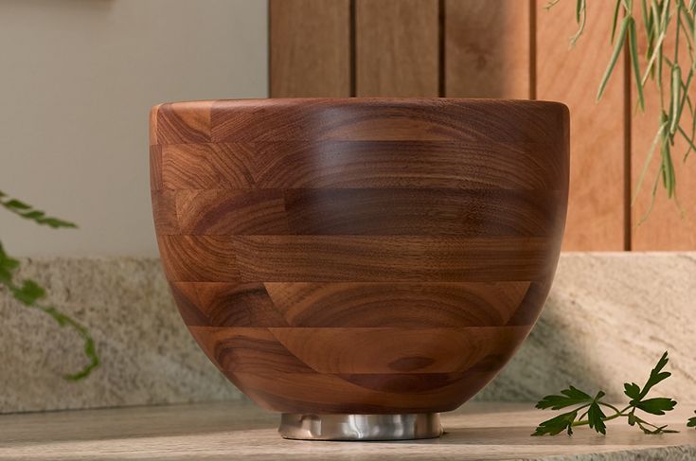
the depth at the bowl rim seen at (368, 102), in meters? About 0.997 meters.
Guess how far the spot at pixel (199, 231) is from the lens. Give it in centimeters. About 102.0 centimeters.
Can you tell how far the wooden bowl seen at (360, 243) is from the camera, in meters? About 0.993 meters.
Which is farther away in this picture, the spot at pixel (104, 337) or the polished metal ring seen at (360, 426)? The spot at pixel (104, 337).
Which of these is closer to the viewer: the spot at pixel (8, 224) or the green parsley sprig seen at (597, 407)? The green parsley sprig seen at (597, 407).
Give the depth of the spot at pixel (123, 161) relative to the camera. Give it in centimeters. About 150.7 centimeters.
